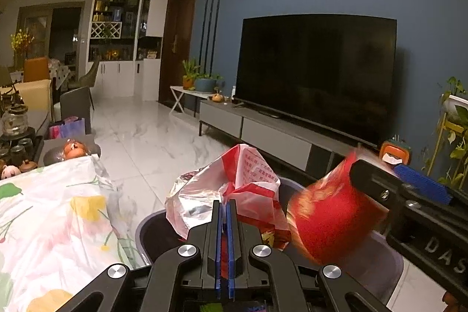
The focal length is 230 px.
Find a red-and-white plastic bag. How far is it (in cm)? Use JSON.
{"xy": [241, 176], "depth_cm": 13.8}
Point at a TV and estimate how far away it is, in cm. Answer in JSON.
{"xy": [321, 69], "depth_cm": 137.6}
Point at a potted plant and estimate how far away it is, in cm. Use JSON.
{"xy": [190, 67], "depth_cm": 261.3}
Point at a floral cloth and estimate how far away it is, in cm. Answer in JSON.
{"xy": [67, 219], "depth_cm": 22.2}
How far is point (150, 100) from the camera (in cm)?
397.9
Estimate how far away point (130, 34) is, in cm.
381.2
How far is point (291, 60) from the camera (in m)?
1.566
